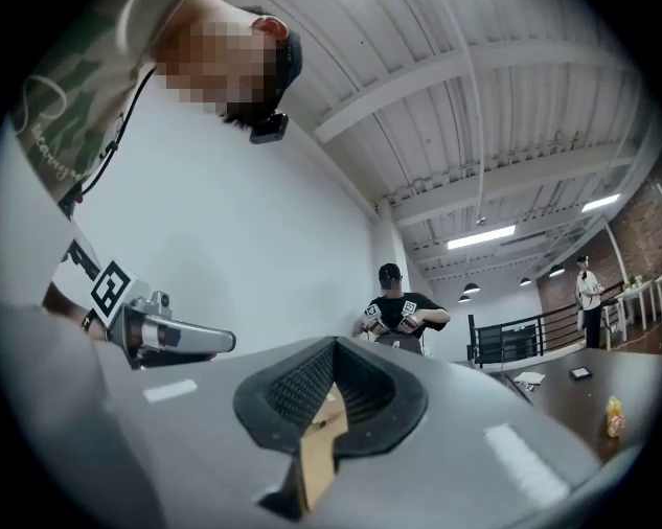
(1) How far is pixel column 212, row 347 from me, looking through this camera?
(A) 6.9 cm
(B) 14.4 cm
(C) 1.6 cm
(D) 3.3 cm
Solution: (B)
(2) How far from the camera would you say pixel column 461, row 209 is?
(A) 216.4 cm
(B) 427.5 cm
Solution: (A)
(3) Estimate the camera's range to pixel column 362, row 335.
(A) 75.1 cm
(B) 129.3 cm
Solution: (B)
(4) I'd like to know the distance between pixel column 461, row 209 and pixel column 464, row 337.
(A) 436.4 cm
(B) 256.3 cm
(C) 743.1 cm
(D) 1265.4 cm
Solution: (A)
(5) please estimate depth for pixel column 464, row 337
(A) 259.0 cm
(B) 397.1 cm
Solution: (B)
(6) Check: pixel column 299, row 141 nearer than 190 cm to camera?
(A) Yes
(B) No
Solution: (A)
